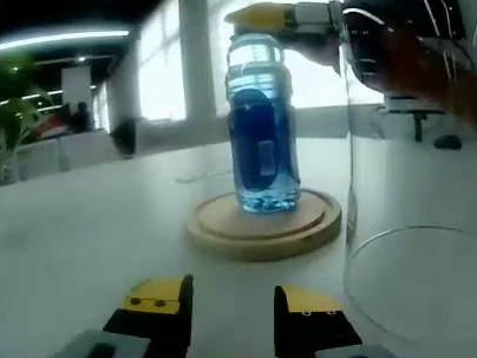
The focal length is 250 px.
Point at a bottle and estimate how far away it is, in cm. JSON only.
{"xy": [260, 88], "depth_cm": 22.5}
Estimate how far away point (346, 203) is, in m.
0.31
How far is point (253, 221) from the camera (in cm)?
24.5
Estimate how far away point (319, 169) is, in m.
0.53
